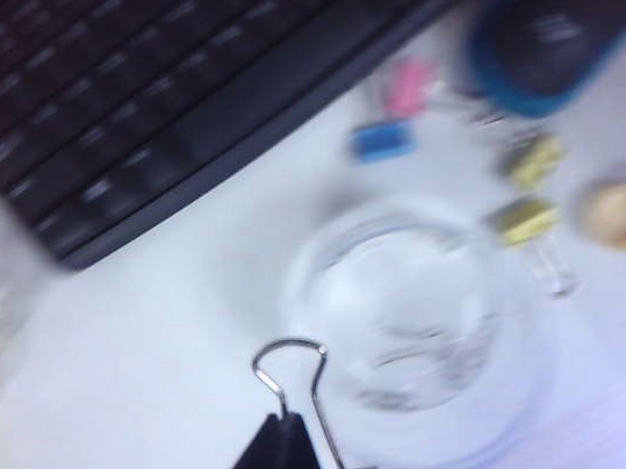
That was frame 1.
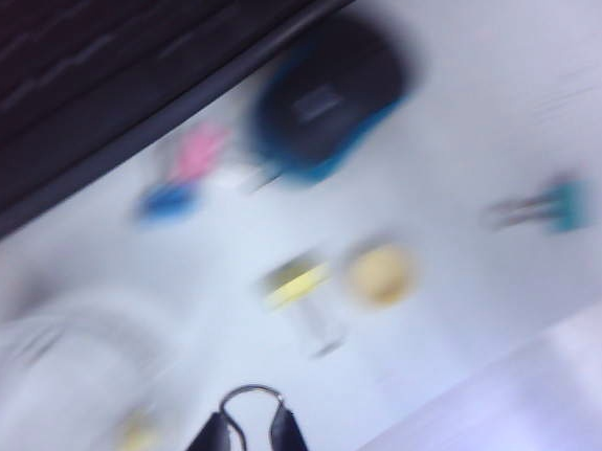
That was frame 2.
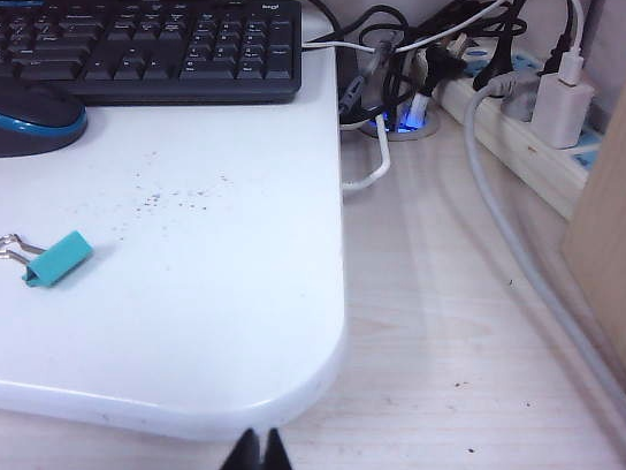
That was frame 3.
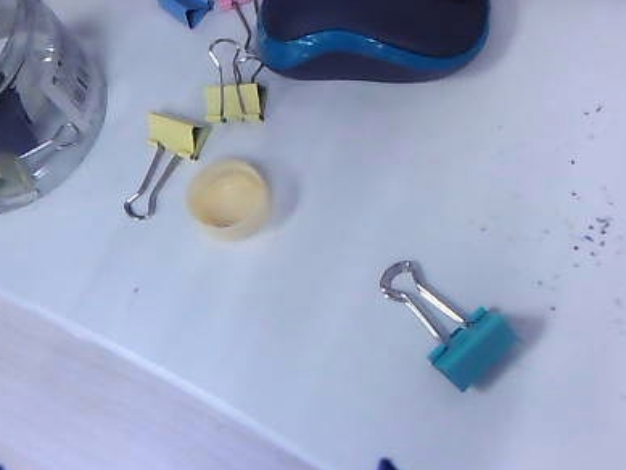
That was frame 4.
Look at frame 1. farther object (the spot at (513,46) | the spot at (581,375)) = the spot at (581,375)
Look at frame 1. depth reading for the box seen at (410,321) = 260 millimetres
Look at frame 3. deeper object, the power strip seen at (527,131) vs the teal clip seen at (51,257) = the power strip
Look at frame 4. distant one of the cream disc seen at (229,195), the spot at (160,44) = the spot at (160,44)
